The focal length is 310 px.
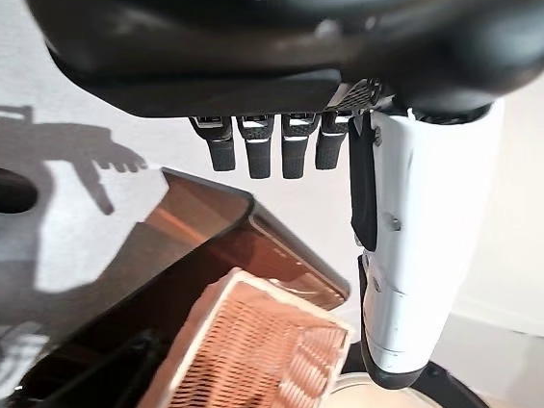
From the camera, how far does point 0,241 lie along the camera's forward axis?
46.7cm

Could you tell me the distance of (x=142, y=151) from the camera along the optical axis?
594mm

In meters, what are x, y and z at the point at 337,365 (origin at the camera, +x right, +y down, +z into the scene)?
(0.084, 0.206, 0.404)

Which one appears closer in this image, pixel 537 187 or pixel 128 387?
pixel 128 387

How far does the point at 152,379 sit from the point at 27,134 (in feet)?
1.359

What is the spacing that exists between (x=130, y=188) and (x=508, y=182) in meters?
1.407

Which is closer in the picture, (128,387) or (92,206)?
(128,387)

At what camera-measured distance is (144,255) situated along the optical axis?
24.00 inches

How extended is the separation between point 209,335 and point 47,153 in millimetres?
396

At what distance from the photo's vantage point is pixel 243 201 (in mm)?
357

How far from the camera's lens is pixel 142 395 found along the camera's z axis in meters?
0.310

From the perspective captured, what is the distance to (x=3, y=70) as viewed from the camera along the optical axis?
0.455 meters

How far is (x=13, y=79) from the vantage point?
46.3 centimetres

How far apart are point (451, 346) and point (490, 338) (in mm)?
219

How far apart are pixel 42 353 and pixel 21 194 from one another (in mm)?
258

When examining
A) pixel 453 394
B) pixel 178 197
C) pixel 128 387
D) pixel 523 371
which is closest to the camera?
pixel 128 387

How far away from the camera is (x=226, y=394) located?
0.368 meters

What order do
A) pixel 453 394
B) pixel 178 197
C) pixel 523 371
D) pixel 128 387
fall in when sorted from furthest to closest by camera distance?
1. pixel 523 371
2. pixel 178 197
3. pixel 453 394
4. pixel 128 387

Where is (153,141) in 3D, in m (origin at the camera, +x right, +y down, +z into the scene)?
(-0.230, -0.121, 0.607)

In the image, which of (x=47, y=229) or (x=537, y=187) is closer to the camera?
(x=47, y=229)

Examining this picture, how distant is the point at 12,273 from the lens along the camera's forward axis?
0.479 m

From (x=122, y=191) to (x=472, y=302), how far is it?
5.109 feet

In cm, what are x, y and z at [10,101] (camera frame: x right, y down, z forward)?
(-38.7, -15.2, 46.2)
